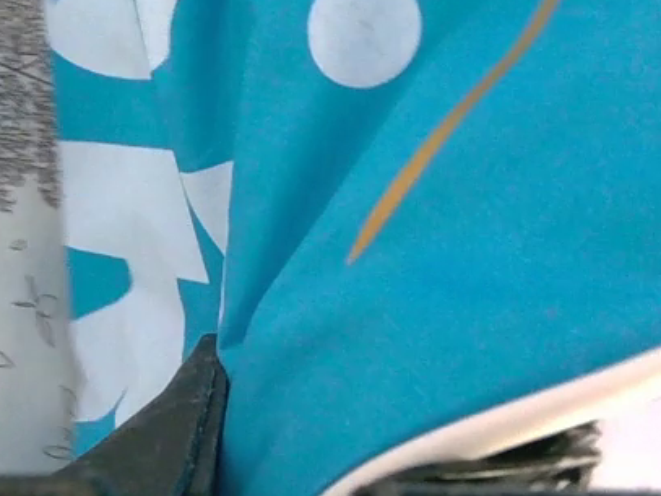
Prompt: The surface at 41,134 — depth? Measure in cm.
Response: 18.7

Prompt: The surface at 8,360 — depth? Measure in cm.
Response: 17.8

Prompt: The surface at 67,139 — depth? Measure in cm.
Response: 18.7

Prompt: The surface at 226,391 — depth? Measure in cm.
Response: 11.4

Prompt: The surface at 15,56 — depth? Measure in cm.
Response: 18.0

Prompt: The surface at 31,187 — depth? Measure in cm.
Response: 18.4

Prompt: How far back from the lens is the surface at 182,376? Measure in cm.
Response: 12.1

